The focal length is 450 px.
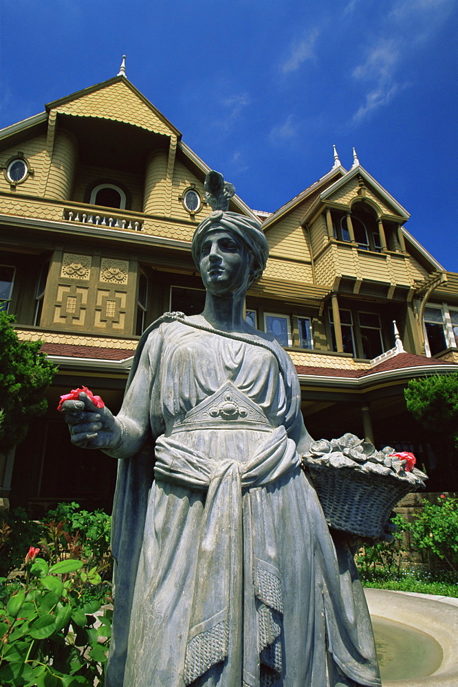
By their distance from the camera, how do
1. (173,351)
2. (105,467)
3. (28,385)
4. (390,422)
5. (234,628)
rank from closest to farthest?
(234,628)
(173,351)
(28,385)
(105,467)
(390,422)

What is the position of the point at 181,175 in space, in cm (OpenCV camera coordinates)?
(-160, -572, 1542)

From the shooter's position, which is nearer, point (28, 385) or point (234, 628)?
point (234, 628)

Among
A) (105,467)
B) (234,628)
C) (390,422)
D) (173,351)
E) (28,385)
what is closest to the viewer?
(234,628)

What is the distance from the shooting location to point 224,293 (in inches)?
89.7

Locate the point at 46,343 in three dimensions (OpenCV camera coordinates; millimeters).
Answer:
(-4572, 9, 11359)

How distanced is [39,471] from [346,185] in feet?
49.1

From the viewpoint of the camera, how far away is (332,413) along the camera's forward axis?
1423 cm

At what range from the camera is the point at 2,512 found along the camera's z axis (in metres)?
7.05

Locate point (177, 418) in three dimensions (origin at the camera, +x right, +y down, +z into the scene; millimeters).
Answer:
(-215, 313, 1900)

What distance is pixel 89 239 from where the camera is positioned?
13.1 m

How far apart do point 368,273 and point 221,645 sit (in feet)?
54.2

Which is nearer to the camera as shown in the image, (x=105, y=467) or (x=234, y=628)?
(x=234, y=628)

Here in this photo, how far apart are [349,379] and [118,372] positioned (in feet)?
19.3

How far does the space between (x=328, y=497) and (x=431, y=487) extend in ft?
49.5

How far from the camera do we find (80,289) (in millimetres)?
12805

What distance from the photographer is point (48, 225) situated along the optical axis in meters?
12.8

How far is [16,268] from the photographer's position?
45.1 feet

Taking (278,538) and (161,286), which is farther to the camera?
(161,286)

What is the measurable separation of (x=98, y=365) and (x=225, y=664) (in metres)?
9.14

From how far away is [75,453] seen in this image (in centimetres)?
1270

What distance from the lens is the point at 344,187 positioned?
1798 cm

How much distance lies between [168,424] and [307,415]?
43.2 ft
